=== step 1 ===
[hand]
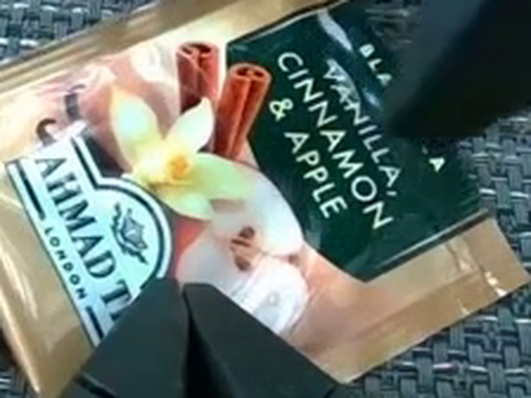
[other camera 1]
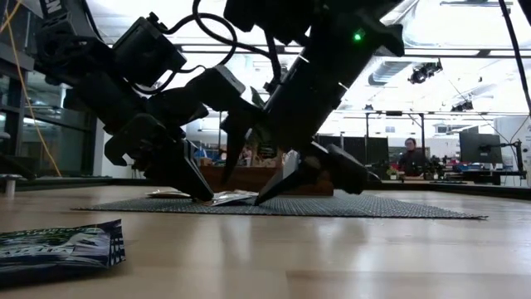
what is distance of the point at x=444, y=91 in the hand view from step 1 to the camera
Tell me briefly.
About 10.2 centimeters.
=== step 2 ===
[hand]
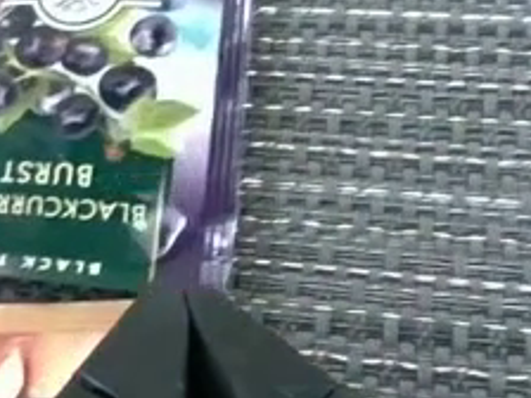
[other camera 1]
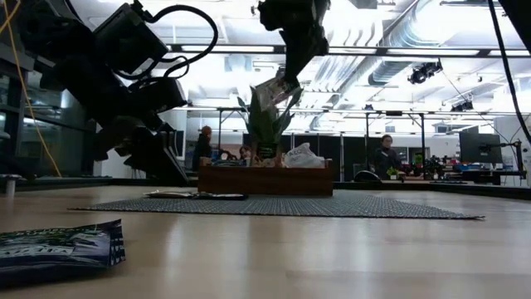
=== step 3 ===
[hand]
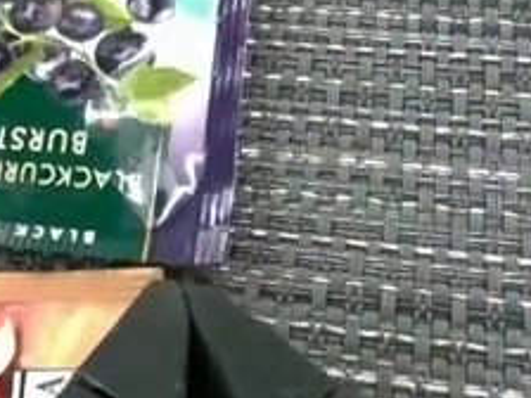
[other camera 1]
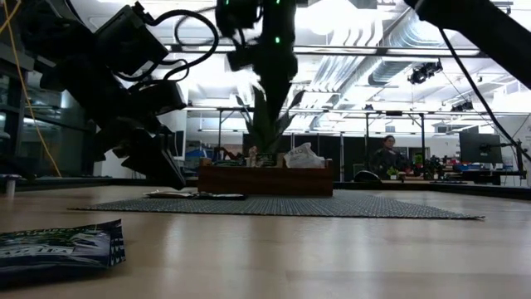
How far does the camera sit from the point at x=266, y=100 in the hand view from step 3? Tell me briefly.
The camera is 13.5 centimeters from the point at x=266, y=100 in the hand view from step 3.
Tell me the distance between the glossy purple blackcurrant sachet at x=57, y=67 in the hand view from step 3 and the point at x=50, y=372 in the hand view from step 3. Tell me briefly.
Roughly 5.4 centimeters.
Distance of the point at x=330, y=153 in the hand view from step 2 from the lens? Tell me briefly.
The camera is 13.6 centimeters from the point at x=330, y=153 in the hand view from step 2.
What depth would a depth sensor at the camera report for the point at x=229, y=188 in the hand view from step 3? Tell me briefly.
12.8 centimeters, roughly.
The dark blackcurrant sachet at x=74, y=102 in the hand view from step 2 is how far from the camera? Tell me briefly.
Somewhere near 13.6 centimeters.
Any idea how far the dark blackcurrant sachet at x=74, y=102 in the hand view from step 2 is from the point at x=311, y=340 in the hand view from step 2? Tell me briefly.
5.9 centimeters
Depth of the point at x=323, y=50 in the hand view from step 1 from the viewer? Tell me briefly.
Looks like 12.6 centimeters.
